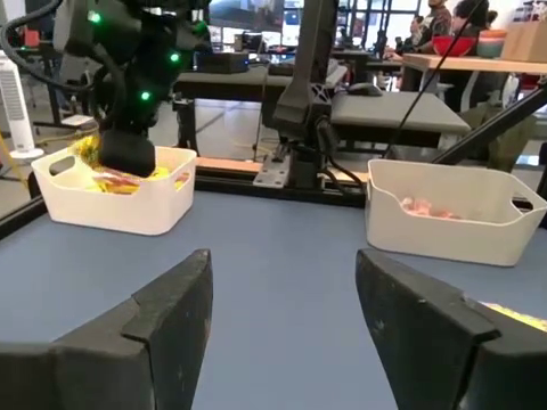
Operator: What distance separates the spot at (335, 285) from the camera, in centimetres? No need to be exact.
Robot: around 40 centimetres
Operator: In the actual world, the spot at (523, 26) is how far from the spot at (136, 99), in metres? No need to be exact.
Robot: around 2.22 metres
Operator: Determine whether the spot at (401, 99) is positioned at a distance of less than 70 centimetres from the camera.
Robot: no
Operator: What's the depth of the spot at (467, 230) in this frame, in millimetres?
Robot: around 434 millimetres
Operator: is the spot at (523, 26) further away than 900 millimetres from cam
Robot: yes
